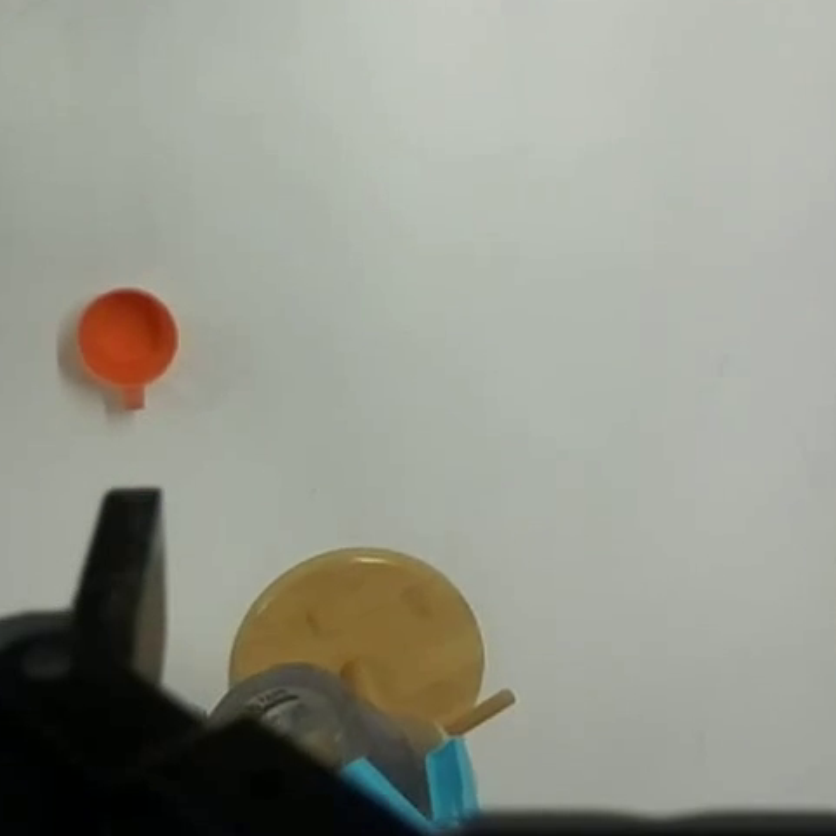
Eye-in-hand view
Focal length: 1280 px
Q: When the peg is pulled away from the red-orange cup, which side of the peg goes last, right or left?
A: Left.
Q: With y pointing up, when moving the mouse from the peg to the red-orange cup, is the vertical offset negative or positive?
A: Positive.
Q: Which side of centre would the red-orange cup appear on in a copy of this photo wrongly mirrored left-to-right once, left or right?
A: Right.
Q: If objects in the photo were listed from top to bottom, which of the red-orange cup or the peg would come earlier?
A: The red-orange cup.
